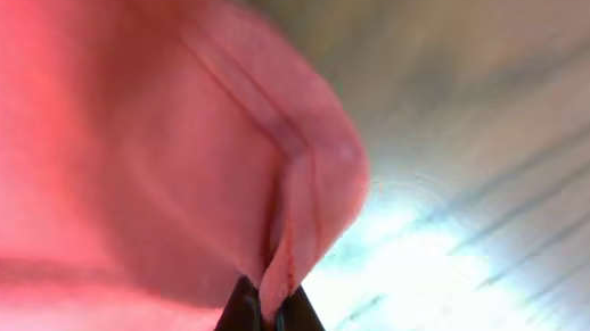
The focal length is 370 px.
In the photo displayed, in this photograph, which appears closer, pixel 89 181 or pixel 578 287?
pixel 89 181

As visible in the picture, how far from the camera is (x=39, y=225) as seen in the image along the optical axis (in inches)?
4.73

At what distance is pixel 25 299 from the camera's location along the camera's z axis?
0.412 feet

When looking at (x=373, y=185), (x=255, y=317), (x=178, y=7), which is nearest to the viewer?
(x=255, y=317)

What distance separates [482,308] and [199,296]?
10.5 centimetres

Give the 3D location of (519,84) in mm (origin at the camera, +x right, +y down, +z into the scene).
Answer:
(71, -26, 123)

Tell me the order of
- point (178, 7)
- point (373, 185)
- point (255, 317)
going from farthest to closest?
1. point (373, 185)
2. point (178, 7)
3. point (255, 317)

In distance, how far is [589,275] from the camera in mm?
141

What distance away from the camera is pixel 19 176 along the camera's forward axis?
0.116 meters

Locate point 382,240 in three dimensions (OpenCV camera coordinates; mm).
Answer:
(31, 27, 134)

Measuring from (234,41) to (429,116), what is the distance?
0.220 ft

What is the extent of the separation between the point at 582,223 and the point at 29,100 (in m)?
0.190

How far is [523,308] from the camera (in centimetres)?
14.3

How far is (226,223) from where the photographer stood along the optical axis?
124mm

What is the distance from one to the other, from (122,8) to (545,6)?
12.7 centimetres

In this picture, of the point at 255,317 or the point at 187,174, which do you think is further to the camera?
the point at 187,174

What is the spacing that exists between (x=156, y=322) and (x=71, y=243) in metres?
0.042

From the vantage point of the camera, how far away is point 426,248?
0.443 ft

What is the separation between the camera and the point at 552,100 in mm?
124

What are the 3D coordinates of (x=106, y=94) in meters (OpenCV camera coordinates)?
(-0.059, -0.022, 0.112)

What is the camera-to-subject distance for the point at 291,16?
114 mm

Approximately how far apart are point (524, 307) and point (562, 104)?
2.95 inches

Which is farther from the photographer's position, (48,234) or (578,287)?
(578,287)
